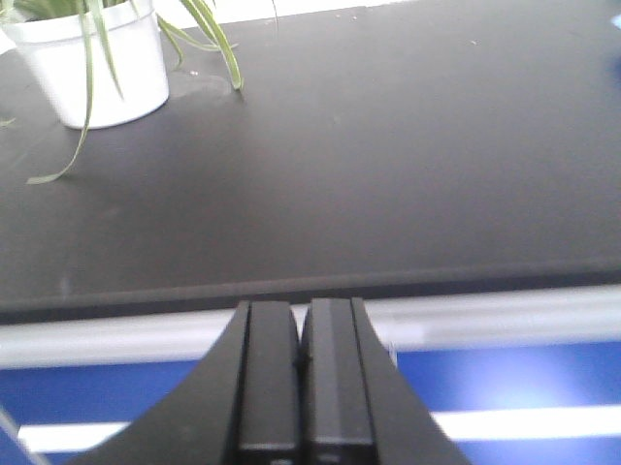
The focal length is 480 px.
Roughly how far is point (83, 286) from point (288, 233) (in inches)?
6.05

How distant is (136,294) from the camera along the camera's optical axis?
0.332 meters

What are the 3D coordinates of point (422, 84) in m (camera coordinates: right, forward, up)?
(0.138, 0.547, 0.148)

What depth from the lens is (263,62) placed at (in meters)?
0.690

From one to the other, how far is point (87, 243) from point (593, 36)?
62.6 cm

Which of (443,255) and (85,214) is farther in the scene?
(85,214)

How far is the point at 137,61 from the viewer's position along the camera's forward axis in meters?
0.546

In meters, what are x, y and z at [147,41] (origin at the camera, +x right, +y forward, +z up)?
(-0.178, 0.551, 0.200)

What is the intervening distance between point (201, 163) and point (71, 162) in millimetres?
150

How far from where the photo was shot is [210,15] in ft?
1.990

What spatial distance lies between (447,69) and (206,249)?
38.6cm

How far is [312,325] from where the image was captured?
0.104 metres

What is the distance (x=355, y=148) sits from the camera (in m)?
0.449

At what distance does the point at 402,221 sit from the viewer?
35.3 cm

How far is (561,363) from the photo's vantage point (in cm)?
37.7

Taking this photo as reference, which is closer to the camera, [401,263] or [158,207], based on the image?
[401,263]

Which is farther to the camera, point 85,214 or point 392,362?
point 85,214
